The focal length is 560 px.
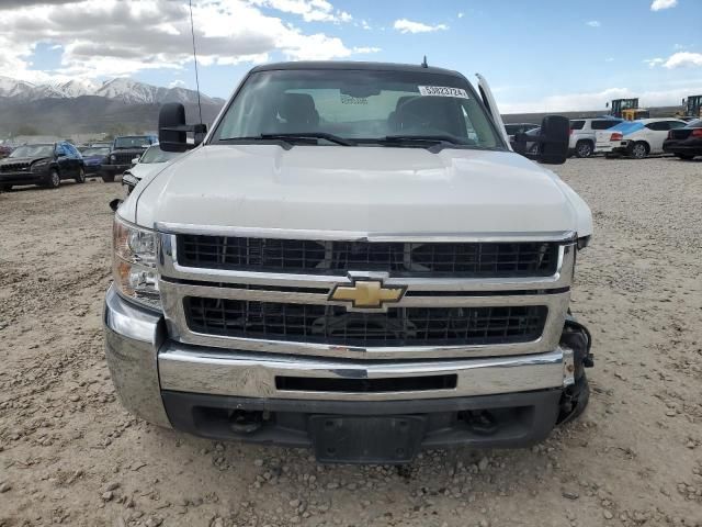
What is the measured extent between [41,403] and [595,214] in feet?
31.6

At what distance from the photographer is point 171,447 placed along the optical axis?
2951 mm

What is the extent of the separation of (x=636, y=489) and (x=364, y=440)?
1.41m

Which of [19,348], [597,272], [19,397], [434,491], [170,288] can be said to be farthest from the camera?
[597,272]

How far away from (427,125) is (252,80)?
126cm

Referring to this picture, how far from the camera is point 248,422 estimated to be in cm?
233

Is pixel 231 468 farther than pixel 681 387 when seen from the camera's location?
No

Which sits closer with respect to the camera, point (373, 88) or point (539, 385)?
point (539, 385)

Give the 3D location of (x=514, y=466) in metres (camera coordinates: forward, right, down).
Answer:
(2.84, 0.84, 1.03)

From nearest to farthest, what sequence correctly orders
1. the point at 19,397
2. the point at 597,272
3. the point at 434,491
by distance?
the point at 434,491, the point at 19,397, the point at 597,272

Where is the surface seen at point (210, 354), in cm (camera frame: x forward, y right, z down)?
(222, -56, 36)

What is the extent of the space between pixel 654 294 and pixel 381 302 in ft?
14.6

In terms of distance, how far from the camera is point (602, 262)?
22.2ft

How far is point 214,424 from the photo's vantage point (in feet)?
7.70

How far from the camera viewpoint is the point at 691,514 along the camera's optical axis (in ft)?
8.11

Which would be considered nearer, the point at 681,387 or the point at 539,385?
the point at 539,385

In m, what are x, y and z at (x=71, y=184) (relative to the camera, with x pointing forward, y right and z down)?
(20.55, -10.32, -2.90)

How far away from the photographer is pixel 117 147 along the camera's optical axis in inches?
820

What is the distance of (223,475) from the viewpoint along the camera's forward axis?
273cm

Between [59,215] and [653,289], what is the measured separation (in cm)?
1126

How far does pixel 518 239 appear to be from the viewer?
215 centimetres

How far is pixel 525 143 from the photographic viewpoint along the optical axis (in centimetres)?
396

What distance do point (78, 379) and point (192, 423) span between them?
1866 mm
